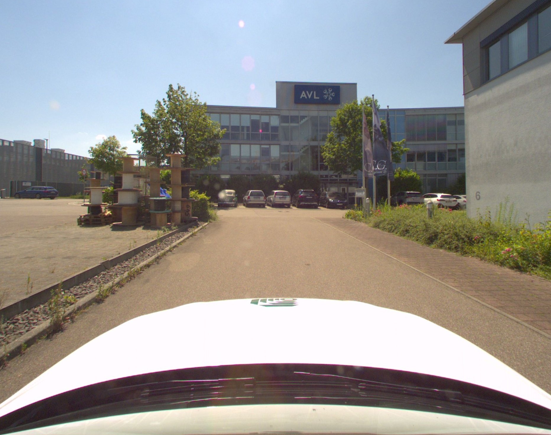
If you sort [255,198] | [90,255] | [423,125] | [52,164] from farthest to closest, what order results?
1. [52,164]
2. [423,125]
3. [255,198]
4. [90,255]

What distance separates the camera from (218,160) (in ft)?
88.9

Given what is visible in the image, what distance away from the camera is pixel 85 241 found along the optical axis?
7711 mm

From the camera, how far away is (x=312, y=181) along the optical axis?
3066 centimetres

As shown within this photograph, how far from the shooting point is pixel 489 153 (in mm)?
12290

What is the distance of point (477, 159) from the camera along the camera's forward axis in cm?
1306

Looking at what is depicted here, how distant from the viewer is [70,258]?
5770 mm

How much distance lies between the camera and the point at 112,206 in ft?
39.7

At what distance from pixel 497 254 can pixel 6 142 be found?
206 feet

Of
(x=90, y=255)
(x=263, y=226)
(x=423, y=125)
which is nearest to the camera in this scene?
(x=90, y=255)

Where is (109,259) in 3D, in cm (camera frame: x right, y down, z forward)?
(-322, 78, 556)

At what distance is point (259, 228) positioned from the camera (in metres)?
11.4

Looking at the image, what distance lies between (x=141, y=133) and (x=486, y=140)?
22270mm

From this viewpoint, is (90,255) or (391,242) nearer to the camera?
(90,255)

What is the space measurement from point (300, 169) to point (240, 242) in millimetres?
27209

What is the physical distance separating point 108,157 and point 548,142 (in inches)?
1300

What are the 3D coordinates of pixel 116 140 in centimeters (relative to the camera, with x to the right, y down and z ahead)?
(-1707, -818, 2954)

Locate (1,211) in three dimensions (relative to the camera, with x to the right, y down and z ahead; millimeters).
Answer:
(-15465, -340, 15816)

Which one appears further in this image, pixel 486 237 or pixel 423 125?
pixel 423 125

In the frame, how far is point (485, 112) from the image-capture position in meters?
12.3

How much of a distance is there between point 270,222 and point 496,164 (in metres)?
9.90

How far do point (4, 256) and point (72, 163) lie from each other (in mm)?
67804
